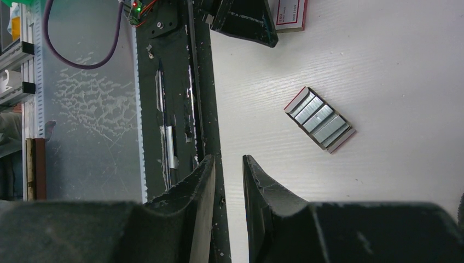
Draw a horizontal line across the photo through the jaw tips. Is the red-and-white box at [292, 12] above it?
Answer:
Yes.
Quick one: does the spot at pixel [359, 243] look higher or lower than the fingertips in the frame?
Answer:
In the frame, the spot at pixel [359, 243] appears lower than the fingertips.
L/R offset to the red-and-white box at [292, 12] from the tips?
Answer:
3.1 inches right to line up with the red-and-white box.
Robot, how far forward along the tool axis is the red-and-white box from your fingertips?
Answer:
Roughly 8.9 inches.
